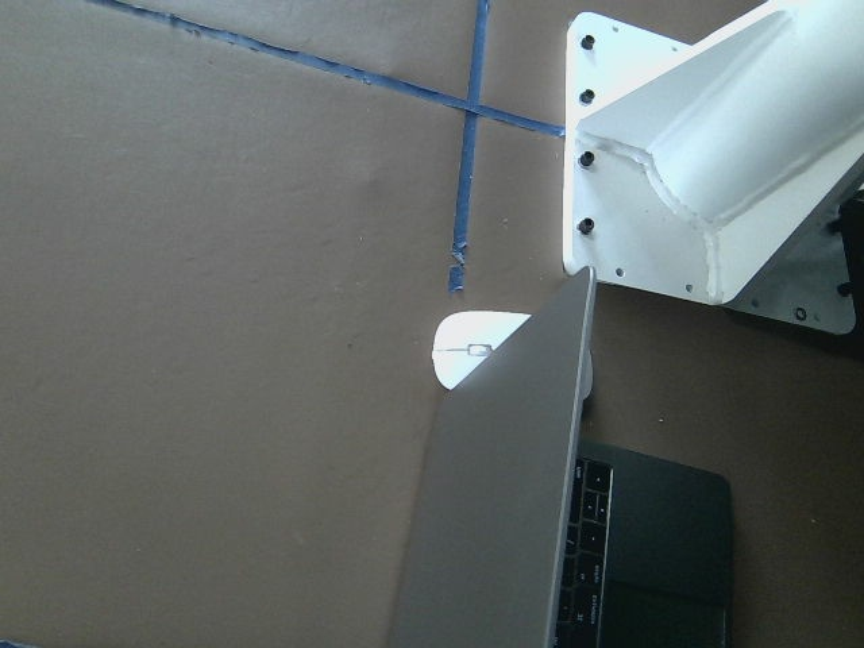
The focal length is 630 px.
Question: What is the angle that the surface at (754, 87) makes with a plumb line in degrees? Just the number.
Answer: 1

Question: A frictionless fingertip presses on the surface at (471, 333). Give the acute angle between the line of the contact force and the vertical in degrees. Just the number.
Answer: 16

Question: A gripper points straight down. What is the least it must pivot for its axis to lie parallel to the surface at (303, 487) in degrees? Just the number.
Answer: 90

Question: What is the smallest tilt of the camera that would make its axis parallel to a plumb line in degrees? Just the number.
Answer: 26

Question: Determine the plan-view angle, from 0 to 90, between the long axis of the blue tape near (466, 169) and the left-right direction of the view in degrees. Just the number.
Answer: 85

